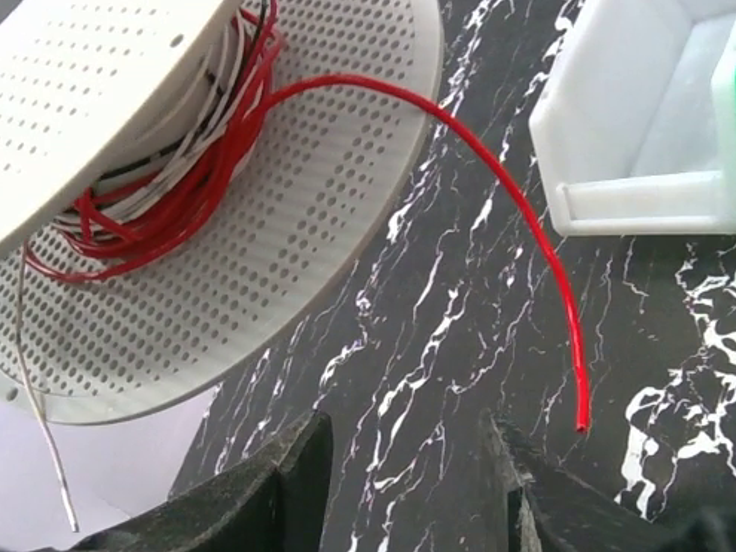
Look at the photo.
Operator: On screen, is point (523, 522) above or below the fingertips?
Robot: below
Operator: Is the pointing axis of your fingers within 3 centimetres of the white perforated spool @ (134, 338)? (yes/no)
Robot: no
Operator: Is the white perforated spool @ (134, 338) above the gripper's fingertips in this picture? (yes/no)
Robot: yes
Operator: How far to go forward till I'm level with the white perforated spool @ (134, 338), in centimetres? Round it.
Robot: 4
